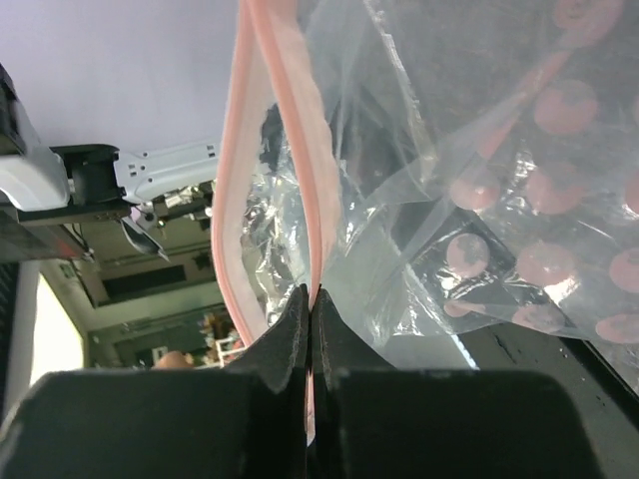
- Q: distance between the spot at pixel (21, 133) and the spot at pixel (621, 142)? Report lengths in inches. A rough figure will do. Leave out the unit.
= 18
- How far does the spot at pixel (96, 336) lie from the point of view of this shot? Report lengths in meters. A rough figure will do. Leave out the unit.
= 5.79
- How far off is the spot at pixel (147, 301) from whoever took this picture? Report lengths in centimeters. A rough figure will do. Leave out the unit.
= 591
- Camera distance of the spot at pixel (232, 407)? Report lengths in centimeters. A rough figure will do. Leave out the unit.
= 3
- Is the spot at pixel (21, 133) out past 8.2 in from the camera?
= yes
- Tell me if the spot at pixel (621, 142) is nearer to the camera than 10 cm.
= no
